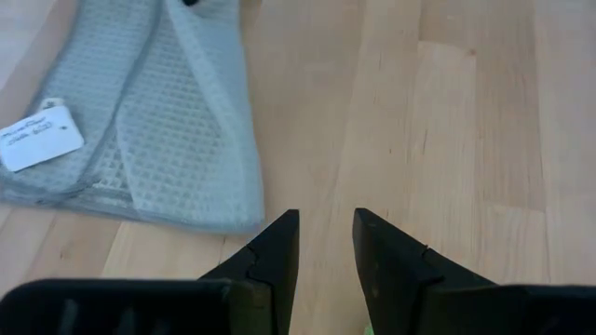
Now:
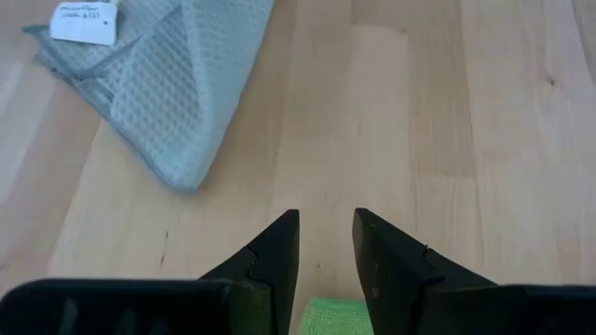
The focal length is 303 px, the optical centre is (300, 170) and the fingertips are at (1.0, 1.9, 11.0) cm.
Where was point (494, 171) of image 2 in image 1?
[566, 205]
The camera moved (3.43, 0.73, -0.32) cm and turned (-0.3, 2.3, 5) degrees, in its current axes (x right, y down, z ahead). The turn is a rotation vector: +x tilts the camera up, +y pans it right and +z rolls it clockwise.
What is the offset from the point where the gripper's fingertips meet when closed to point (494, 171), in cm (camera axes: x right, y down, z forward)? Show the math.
Match in image 1: (566, 205)
Lens distortion: small
Corrected for the turn = (566, 205) rotated by (0.3, -2.3, -5) degrees = (547, 180)
Disparity in x = 547 - 494 = 53 px
Pixels from centre = 547 - 300 = 247 px
Depth = (focal length * move right - pixels from centre * move ahead) / disparity = (303 * 3.43 - 247 * (-0.32)) / 53 = (1039.29 - (-79.04)) / 53 = 1118.33 / 53 = 21.1 cm
Right of the camera ≈ 13.7 cm
Down from the camera ≈ 0.1 cm
Offset = (right, down, depth) - fingertips = (13.7, 0.1, 21.1) - (1.0, 1.9, 11.0) = (12.7, -1.8, 10.1) cm
If I closed now, would that point be between the fingertips? no
